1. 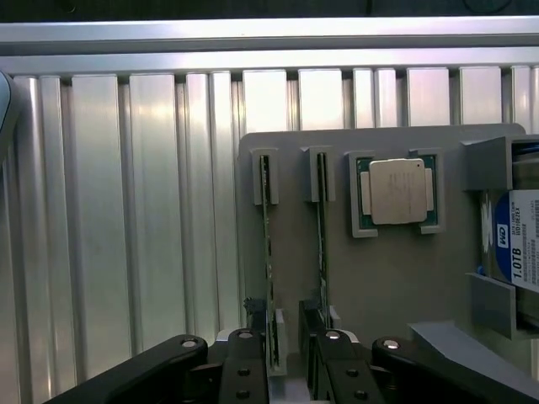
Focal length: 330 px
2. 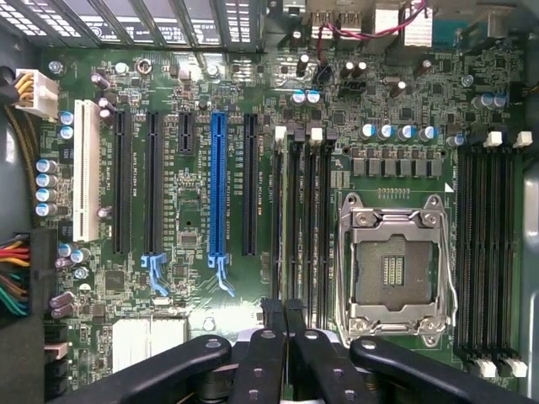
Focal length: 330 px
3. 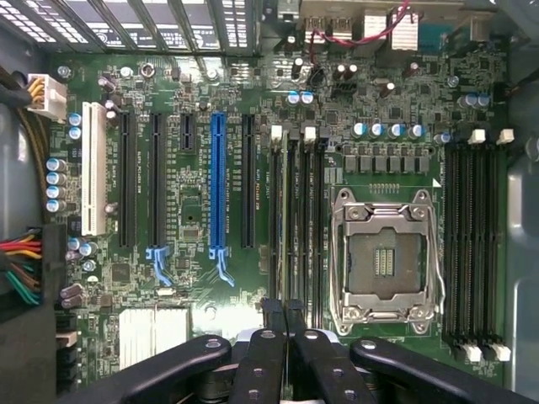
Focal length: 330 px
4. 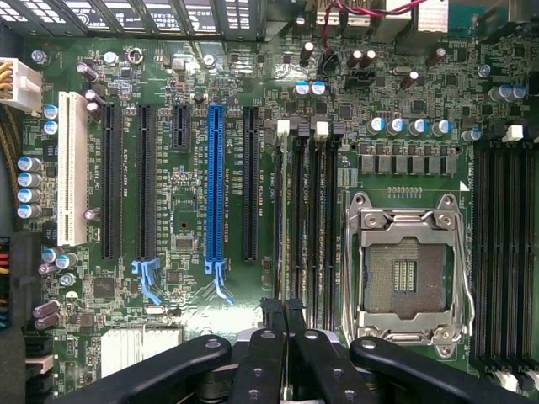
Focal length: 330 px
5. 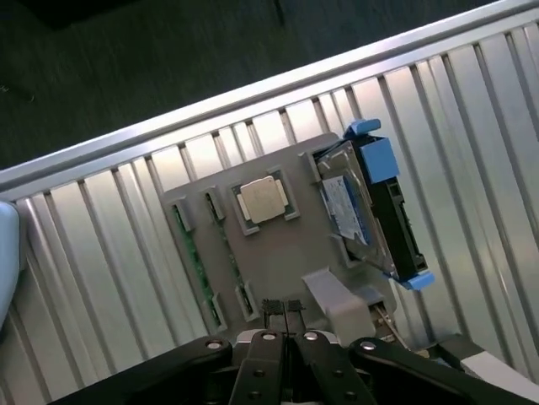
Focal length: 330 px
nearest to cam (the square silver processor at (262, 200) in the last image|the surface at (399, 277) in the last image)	The surface at (399, 277) in the last image.
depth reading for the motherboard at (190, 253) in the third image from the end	22.9 cm.
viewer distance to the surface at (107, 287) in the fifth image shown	37.1 cm.
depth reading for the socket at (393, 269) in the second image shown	21.9 cm.
